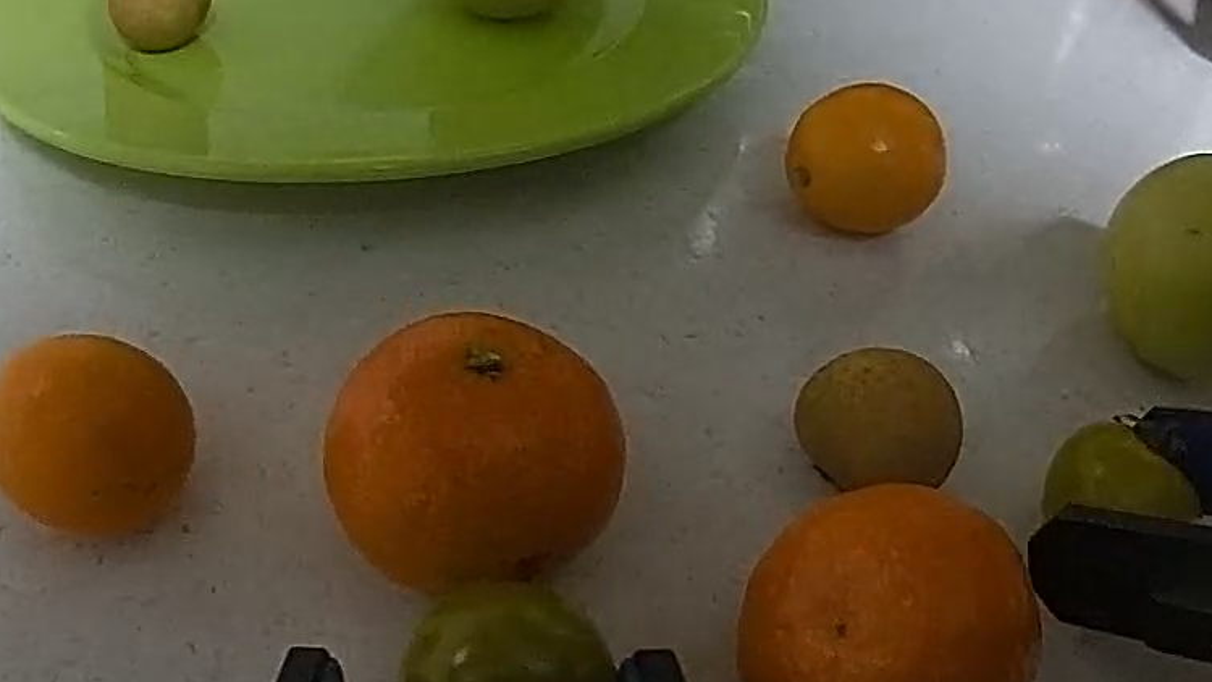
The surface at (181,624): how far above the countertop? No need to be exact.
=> 0 mm.
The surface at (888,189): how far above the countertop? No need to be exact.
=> 17 mm.
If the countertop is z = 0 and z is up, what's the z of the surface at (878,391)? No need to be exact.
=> 21 mm.
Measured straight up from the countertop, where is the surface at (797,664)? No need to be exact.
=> 26 mm.
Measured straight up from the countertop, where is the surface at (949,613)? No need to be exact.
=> 35 mm.
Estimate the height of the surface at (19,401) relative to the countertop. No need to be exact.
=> 26 mm.
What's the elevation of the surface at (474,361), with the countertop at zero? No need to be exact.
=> 35 mm.
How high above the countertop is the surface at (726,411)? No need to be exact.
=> 0 mm.
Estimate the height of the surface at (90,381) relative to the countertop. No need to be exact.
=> 26 mm.
